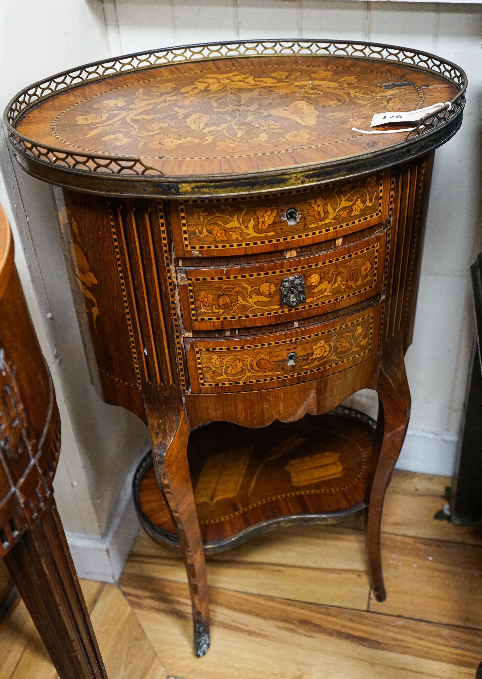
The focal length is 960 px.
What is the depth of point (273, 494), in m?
1.40
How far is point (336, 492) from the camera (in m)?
1.40
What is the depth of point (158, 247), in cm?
100.5
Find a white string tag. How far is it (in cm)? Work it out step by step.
Location: (400, 119)
Endpoints: (354, 131), (451, 104)
Apparent size = √((451 − 354)² + (131 − 104)²) = 101 px
Physical size ≈ 10.7 cm
Distance = focal length × physical size ÷ apparent size = 960 × 10.7 ÷ 101 = 101.7 cm
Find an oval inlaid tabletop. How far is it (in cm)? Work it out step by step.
Location: (232, 118)
Endpoints: (11, 135), (463, 98)
Apparent size = √((463 − 11)² + (135 − 98)²) = 454 px
Physical size ≈ 51.3 cm
Distance = focal length × physical size ÷ apparent size = 960 × 51.3 ÷ 454 = 108.5 cm
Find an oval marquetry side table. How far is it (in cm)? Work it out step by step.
Location: (248, 263)
Endpoints: (205, 648), (224, 45)
Apparent size = √((224 − 205)² + (648 − 45)²) = 603 px
Physical size ≈ 67.3 cm
Distance = focal length × physical size ÷ apparent size = 960 × 67.3 ÷ 603 = 107.1 cm
